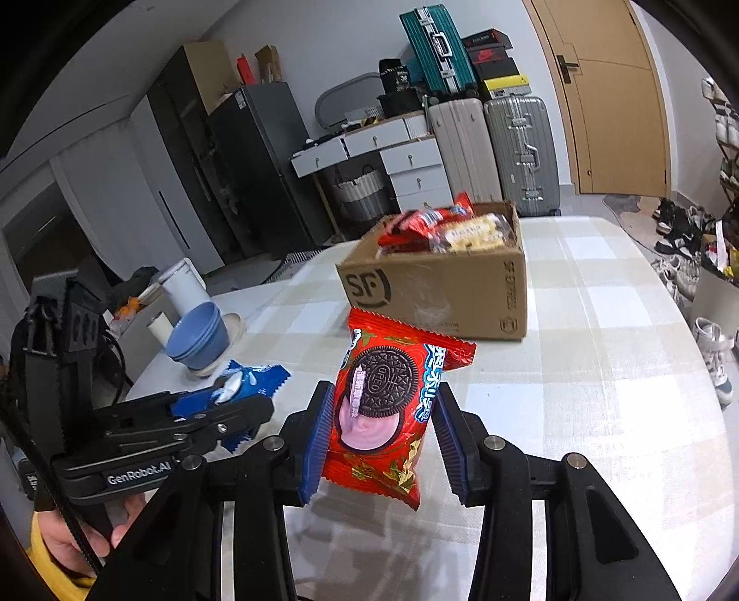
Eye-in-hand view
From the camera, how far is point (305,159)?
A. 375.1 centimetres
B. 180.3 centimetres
B
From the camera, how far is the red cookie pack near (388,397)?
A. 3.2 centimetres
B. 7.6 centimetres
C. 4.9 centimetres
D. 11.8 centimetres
D
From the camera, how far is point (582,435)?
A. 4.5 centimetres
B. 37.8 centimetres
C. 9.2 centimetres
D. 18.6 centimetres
D
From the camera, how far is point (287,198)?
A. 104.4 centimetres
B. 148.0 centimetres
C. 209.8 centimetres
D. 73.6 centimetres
C
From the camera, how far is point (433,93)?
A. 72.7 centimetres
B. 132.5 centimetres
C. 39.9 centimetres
B
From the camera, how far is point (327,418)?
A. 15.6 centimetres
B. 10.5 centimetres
B
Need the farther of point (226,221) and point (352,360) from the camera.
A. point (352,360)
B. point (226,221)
B
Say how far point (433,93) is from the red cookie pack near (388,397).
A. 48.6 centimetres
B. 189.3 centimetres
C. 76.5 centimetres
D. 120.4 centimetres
B
